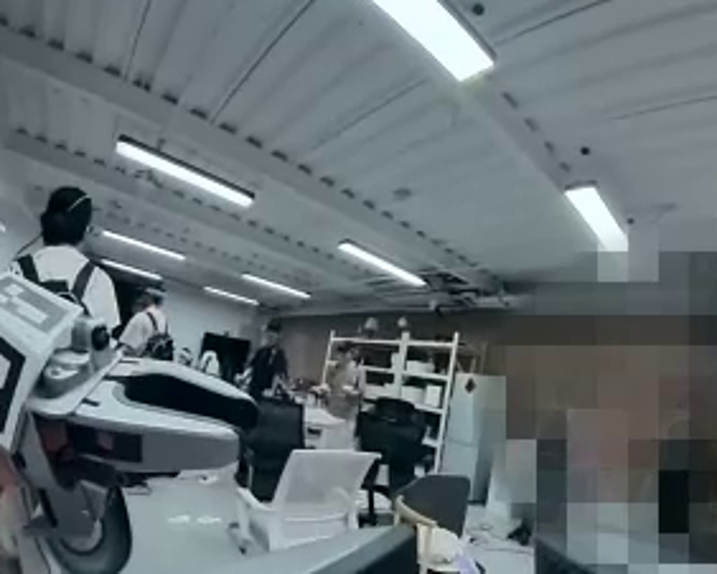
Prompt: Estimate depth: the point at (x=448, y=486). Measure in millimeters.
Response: 1841

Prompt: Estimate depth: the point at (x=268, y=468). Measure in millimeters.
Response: 2490

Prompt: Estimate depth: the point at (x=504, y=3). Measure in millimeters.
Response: 1475

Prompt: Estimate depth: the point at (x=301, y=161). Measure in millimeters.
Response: 3389

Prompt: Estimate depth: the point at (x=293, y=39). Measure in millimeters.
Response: 2083

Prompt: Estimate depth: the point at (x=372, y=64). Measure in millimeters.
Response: 2131

